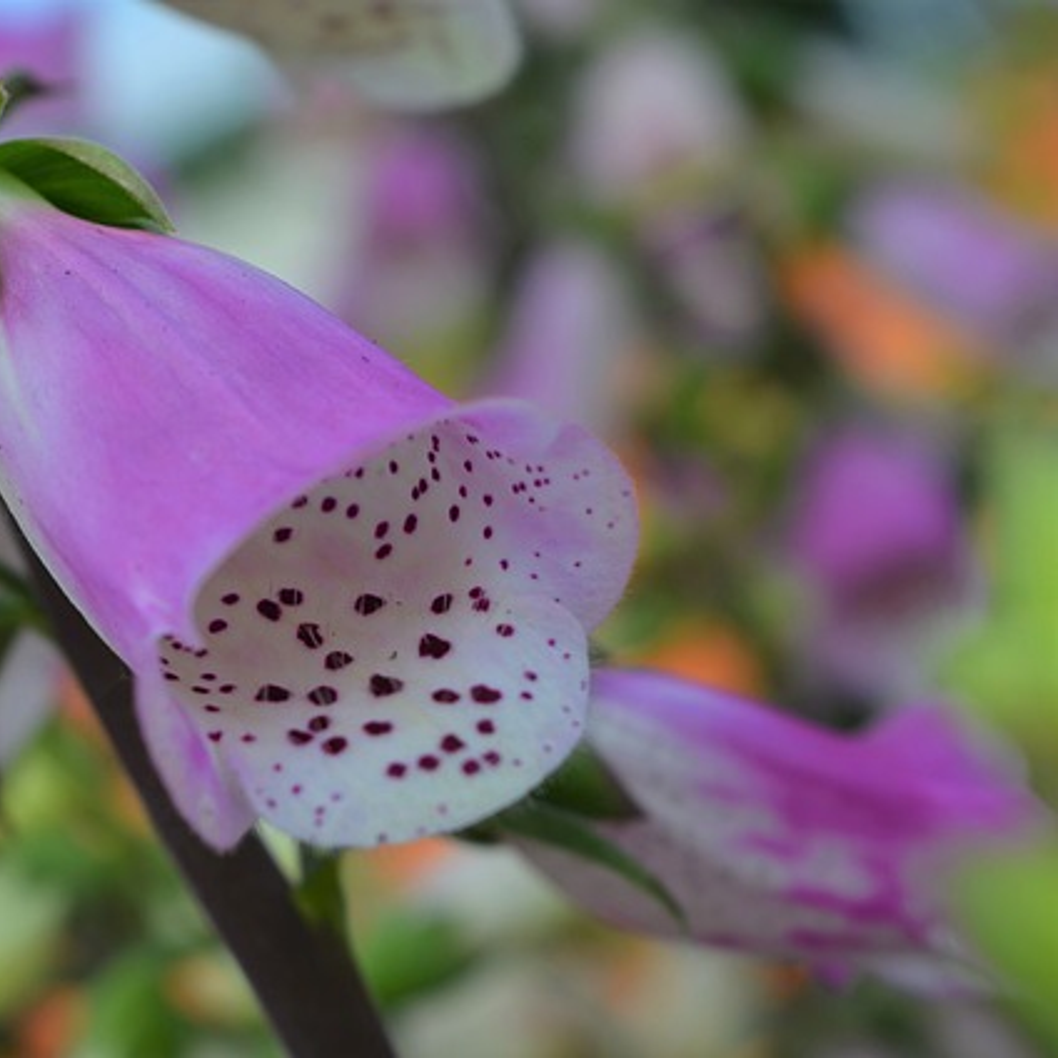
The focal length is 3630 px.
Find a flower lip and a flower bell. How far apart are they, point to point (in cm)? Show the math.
Flower lip: at (407, 632), depth ≈ 19.4 cm
Flower bell: at (290, 535), depth ≈ 19.6 cm
Gap in the image plane ≈ 0.8 cm
Depth gap = 19.6 − 19.4 = 0.2 cm
Distance = √(gap in the image plane² + depth gap²) = √(0.8² + 0.2²) = 0.8 cm
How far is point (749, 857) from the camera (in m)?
0.237
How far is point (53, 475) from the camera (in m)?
0.187
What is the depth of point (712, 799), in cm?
23.8
